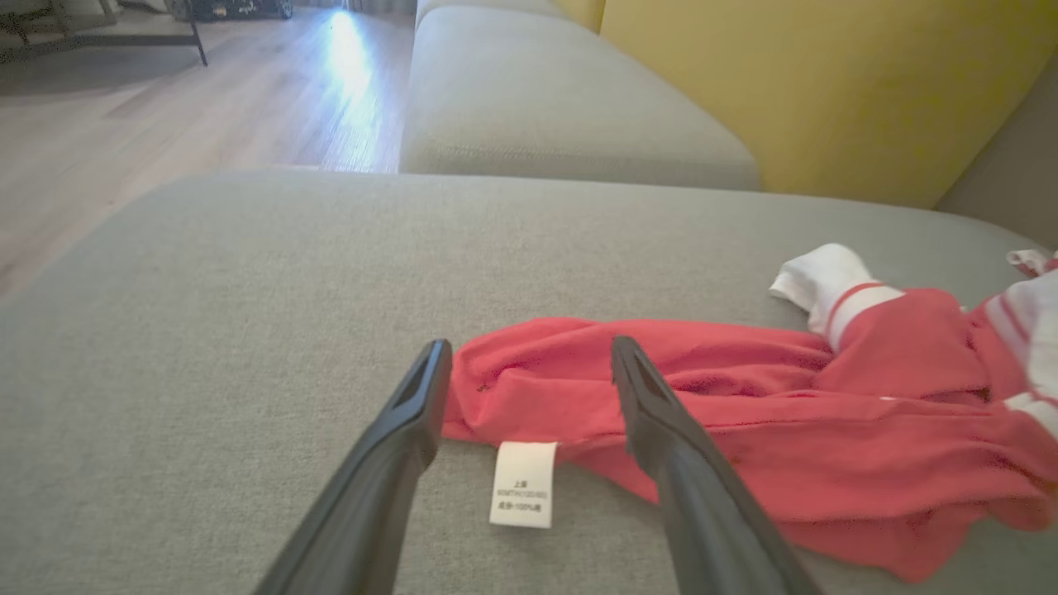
Give the depth of the small white care label relative to the camera. The camera is 6.1 in from the small white care label.
Tell me how wide the small white care label is. It's about 0.9 in across.
